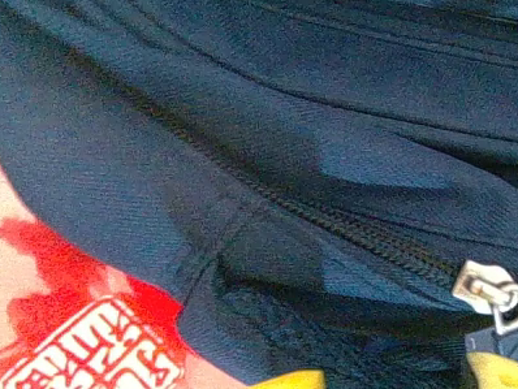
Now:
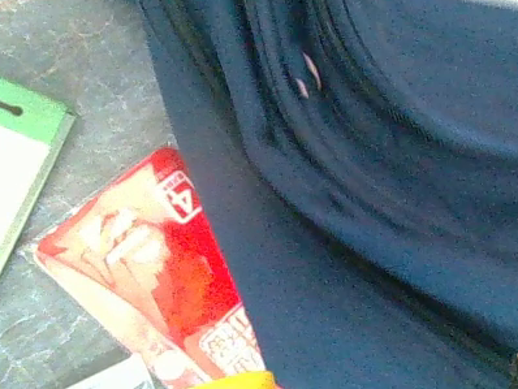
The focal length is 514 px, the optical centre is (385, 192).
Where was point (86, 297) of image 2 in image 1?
out of view
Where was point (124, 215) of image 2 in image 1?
out of view
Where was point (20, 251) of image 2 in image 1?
out of view
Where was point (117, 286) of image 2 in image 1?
out of view
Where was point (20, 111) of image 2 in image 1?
out of view
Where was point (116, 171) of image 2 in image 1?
out of view
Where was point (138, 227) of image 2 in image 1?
out of view
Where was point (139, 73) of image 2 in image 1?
out of view
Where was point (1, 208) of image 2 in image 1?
out of view
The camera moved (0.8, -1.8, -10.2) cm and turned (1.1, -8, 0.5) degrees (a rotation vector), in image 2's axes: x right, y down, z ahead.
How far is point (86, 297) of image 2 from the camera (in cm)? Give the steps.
Same point in image 1: out of view, so can't triangulate
Estimated depth ~ 23.7 cm
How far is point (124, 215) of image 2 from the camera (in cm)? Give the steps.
Same point in image 1: out of view, so can't triangulate
Estimated depth ~ 24.3 cm
